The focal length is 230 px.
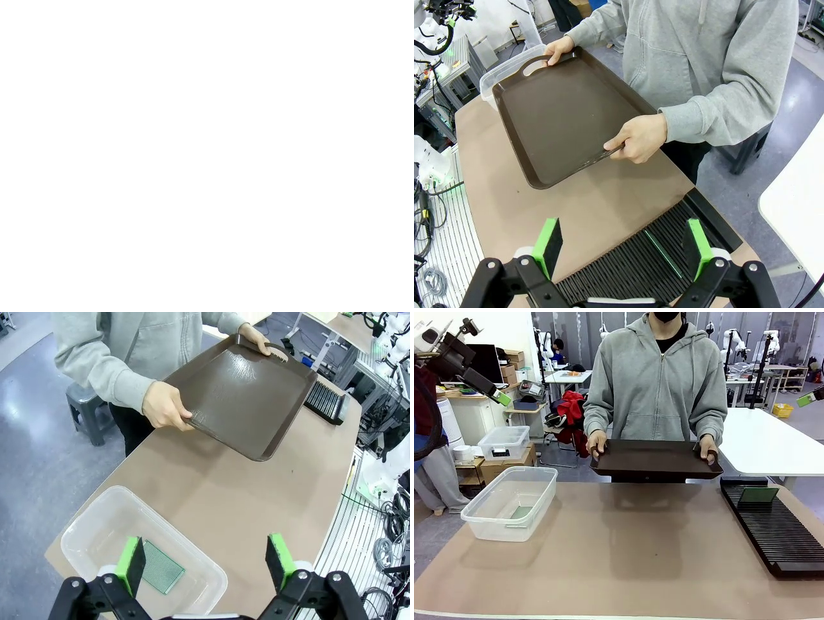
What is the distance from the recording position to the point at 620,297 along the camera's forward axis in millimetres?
443

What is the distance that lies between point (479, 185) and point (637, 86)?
0.592m

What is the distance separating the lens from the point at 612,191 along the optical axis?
598mm

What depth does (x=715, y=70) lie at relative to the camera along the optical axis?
452 millimetres

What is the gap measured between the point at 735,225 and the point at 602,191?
1.074 metres

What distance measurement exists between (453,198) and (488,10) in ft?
9.170

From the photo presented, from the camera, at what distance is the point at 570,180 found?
24.81 inches

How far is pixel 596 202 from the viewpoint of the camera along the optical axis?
0.589 m

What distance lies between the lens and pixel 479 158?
0.721 meters

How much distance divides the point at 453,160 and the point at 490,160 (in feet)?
1.385

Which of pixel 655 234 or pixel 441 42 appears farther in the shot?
pixel 441 42

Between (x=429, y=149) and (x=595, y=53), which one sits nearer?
(x=429, y=149)

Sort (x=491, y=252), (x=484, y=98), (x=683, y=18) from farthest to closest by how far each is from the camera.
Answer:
(x=484, y=98) → (x=491, y=252) → (x=683, y=18)

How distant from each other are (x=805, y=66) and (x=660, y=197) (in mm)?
2857

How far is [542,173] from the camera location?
43.9 centimetres

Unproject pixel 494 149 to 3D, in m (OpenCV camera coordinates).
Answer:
(-0.443, -0.041, 0.732)

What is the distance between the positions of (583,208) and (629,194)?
12.8cm

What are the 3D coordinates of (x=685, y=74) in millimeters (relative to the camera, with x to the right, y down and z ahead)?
(152, -197, 485)

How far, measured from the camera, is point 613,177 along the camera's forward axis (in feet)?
2.033

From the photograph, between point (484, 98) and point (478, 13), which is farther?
point (478, 13)

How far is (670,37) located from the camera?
44.3cm

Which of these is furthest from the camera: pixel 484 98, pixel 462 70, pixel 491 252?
pixel 462 70

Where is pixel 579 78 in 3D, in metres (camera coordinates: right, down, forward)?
(-0.110, -0.227, 0.593)
